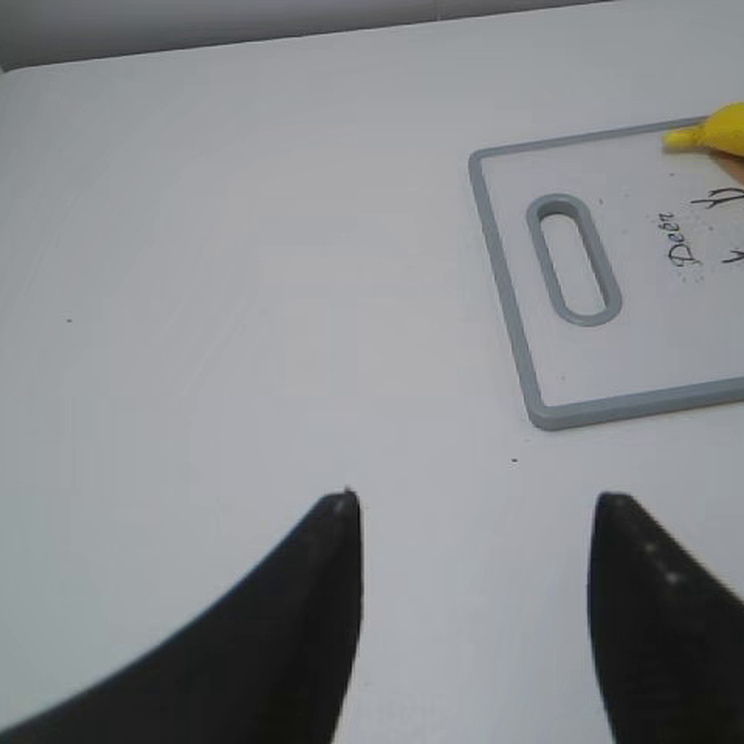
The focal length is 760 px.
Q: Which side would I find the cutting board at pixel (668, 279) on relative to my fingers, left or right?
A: right
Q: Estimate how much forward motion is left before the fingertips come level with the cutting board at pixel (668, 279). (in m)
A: around 0.329 meters
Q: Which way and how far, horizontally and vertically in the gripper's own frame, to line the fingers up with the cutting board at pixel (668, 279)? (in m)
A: 0.116 meters right, 0.045 meters down
